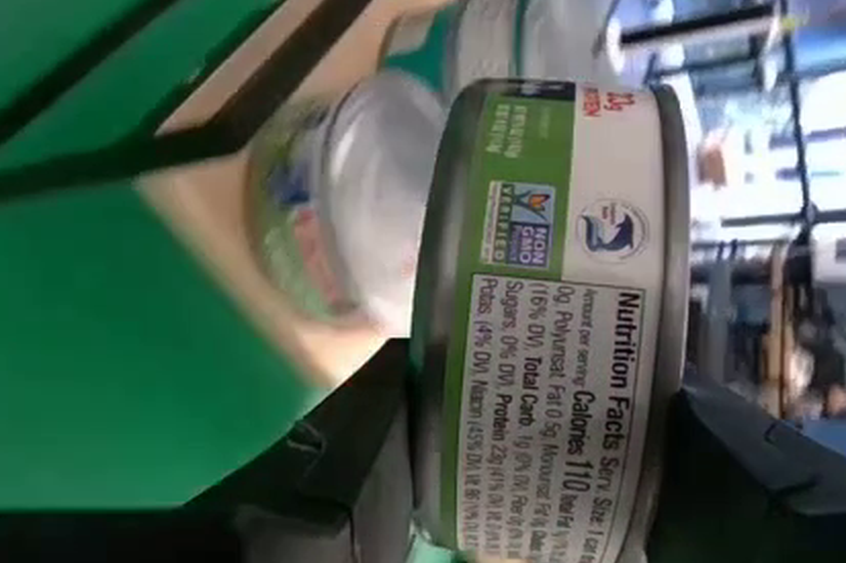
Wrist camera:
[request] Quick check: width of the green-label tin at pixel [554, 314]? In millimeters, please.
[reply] I'd say 32 mm.
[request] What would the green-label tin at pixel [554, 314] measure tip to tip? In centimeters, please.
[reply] It comes to about 7.1 cm.
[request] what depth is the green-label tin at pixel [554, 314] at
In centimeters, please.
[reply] Around 8.5 cm.
